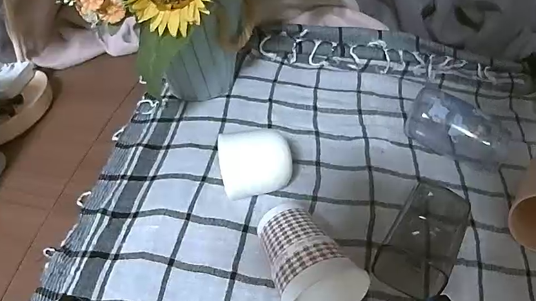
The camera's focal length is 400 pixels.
Ignore everything else; how wide is the white cup at pixel (255, 165)?
Answer:
7.3 centimetres.
Depth estimate for the sunflower pot, please.
Answer:
48.5 centimetres.
Find the plaid paper cup. Give the pixel, then the depth in centimetres.
Answer:
(313, 268), 28.4 centimetres
